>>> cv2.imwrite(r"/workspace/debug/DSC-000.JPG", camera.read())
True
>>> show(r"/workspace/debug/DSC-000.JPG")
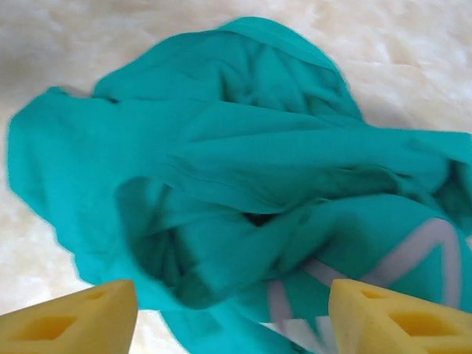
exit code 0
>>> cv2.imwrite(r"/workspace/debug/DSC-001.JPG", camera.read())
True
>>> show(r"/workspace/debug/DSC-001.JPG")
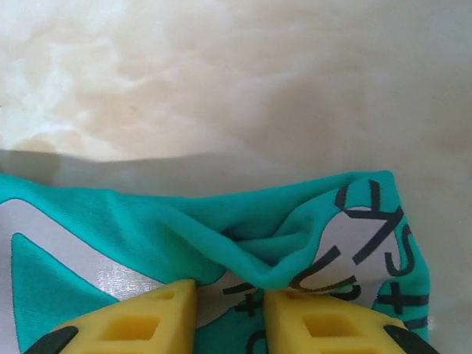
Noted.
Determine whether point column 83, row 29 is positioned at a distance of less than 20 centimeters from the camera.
Yes
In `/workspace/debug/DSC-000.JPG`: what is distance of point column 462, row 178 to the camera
19.8 centimeters
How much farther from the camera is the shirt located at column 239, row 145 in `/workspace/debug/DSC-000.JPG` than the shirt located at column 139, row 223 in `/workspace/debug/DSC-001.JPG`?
12.0 centimeters
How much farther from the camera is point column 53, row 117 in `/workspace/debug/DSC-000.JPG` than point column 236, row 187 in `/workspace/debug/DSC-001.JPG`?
14.0 centimeters
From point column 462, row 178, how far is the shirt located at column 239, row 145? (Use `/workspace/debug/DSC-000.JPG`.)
14.6 centimeters
